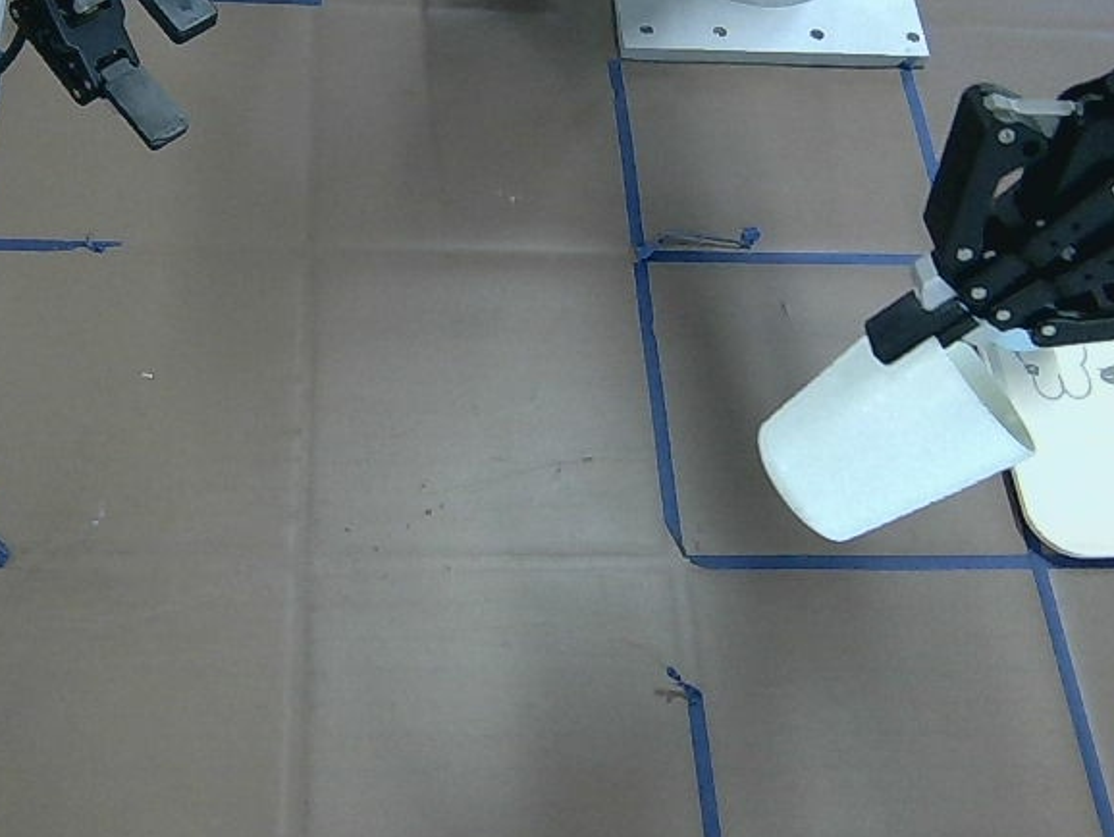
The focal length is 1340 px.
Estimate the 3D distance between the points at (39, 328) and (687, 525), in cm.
46.1
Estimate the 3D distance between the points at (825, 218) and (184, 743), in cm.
59.2
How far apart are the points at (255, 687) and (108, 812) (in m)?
0.108
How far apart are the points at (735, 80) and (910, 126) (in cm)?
14.1
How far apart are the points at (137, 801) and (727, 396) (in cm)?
47.0
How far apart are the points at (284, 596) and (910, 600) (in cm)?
40.0
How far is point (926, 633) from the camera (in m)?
0.848
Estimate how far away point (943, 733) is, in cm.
82.2
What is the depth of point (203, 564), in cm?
85.1
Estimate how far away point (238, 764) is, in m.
0.793
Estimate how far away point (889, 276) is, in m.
0.985
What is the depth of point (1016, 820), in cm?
79.7
